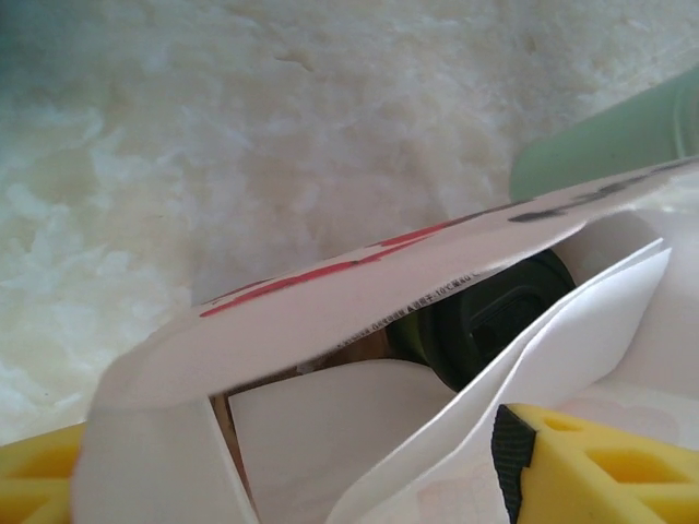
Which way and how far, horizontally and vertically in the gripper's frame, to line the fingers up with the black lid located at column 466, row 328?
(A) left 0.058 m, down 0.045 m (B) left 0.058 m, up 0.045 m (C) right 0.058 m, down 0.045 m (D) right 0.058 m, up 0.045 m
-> (C)
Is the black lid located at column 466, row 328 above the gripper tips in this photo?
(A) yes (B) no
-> (A)
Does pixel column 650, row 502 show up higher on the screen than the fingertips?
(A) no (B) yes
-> (A)
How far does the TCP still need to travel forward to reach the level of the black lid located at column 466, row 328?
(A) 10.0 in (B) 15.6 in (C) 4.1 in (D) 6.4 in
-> (C)
